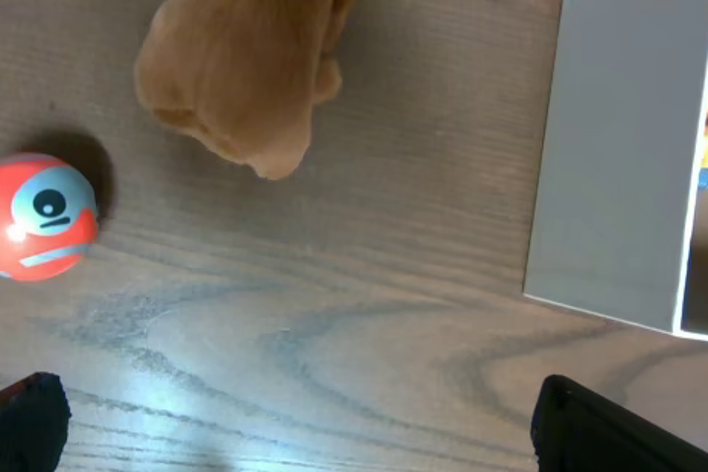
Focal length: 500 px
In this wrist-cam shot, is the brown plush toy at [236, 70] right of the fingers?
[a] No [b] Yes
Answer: a
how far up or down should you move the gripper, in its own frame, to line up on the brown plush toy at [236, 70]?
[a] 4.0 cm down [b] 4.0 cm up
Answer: b
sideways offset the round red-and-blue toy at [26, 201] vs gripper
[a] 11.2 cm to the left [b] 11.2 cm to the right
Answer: a
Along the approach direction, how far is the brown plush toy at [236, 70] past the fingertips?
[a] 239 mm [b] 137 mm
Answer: b
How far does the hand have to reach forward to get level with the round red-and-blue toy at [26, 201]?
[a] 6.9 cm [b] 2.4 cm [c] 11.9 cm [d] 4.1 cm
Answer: c
